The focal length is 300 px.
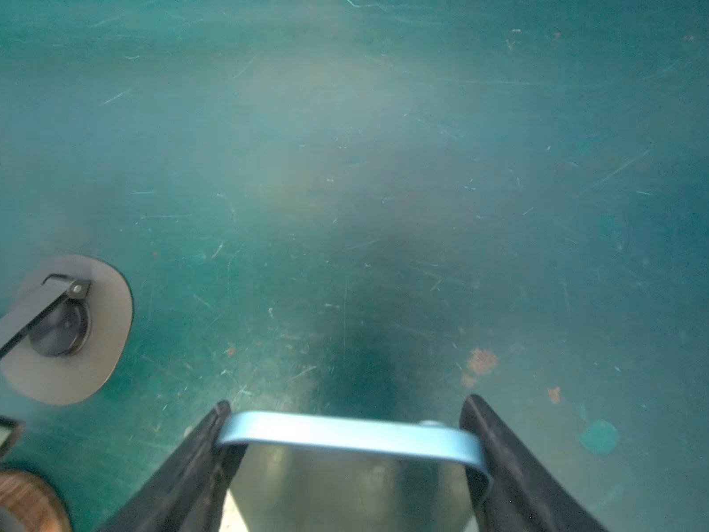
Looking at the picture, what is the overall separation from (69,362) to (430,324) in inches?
8.66

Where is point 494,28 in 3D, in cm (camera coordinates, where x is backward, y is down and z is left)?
(-20.6, -15.9, -9.9)

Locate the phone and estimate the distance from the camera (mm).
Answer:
(350,431), 66 mm

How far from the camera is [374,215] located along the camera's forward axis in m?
0.189

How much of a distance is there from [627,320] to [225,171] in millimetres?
258

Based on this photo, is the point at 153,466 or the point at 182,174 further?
the point at 182,174

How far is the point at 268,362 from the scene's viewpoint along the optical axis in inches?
7.00

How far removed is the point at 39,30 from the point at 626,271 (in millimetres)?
448

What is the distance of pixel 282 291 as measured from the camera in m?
0.183

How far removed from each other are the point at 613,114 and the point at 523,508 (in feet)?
0.759

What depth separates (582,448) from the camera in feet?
0.559

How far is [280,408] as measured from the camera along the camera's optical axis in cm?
17.4

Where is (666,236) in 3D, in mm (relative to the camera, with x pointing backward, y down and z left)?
(-185, -17, -184)

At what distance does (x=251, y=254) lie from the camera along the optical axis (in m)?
0.187

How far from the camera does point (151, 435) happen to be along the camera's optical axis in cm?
17.3

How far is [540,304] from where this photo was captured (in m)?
0.181

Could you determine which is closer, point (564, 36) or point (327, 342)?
point (327, 342)
